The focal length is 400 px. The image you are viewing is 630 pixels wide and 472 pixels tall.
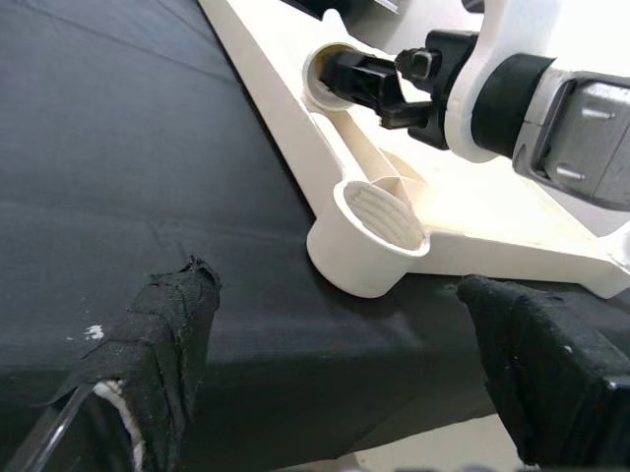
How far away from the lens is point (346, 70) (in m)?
0.280

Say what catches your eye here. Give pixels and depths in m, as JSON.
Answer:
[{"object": "empty corner socket", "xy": [379, 210], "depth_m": 0.245}]

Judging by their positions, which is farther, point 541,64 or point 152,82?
point 152,82

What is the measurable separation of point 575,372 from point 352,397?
176 millimetres

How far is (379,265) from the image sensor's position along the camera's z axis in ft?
0.704

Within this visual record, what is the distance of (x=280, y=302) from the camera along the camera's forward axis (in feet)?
0.693

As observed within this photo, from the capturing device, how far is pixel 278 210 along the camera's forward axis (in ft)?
0.890

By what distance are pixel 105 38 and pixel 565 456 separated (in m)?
0.418

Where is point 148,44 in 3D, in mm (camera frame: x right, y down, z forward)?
(-159, -184, 380)

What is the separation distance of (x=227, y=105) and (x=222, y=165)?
0.340ft

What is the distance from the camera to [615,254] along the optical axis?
449 millimetres

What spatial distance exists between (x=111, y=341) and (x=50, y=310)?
0.110m

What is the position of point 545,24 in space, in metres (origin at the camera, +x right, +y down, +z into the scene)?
(0.110, -0.101, 0.188)

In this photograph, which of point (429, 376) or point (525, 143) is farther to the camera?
point (429, 376)

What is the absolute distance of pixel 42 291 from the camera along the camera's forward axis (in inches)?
6.16

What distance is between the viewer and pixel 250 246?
0.233 meters

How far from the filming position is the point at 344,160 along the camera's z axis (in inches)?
10.34

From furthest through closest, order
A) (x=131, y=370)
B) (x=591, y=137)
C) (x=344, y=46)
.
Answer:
(x=344, y=46) → (x=591, y=137) → (x=131, y=370)
